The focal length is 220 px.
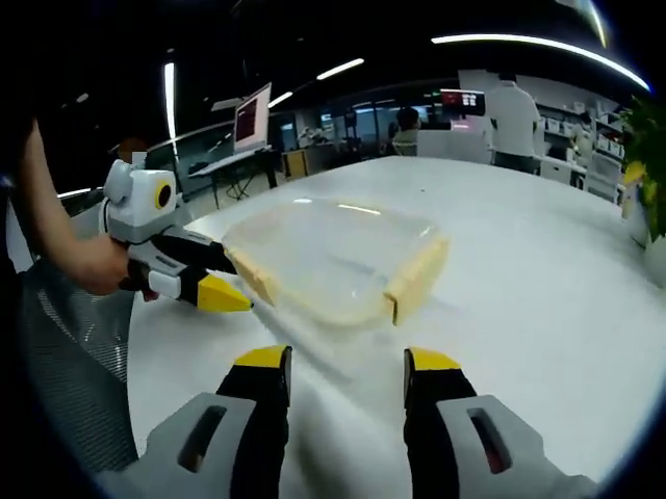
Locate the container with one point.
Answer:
[333, 260]

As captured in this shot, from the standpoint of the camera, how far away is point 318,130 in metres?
4.874

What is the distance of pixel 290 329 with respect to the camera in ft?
0.573

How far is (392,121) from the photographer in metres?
4.163

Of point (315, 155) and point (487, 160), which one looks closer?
point (487, 160)

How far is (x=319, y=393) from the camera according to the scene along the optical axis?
0.122 metres

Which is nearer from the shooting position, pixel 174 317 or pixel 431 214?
pixel 174 317

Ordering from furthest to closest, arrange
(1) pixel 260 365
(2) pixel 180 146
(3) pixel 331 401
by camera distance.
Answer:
(2) pixel 180 146 → (3) pixel 331 401 → (1) pixel 260 365

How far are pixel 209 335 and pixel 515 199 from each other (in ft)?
1.944

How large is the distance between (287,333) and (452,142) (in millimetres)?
1362

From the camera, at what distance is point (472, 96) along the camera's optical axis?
204.9 centimetres

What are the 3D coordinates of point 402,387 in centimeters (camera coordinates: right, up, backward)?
(3.9, -8.5, -11.7)

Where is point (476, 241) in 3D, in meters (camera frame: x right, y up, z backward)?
(0.175, 0.014, -0.247)

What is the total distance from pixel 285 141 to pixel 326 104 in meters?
1.416

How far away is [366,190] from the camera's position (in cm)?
50.8

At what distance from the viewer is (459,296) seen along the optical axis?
17.5 cm

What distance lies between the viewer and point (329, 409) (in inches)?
4.37

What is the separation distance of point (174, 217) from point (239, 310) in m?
0.143
